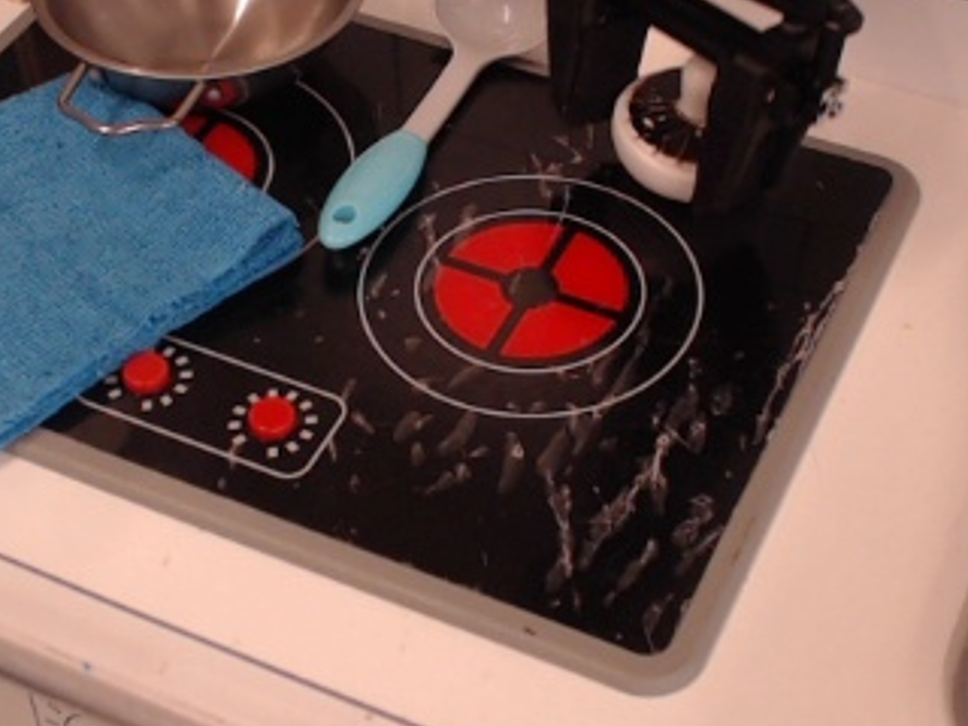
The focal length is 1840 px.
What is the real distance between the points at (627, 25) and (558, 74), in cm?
2.4
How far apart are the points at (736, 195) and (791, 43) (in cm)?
5.0
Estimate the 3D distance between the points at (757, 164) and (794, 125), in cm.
1.4
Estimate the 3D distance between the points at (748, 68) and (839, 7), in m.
0.026
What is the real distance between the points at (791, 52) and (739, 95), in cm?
1.6
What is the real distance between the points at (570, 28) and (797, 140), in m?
0.069
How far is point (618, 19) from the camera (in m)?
0.508
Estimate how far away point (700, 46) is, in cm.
47.1
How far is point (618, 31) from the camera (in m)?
0.506
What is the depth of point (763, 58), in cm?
44.5
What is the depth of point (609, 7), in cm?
49.9
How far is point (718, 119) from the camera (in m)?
0.461
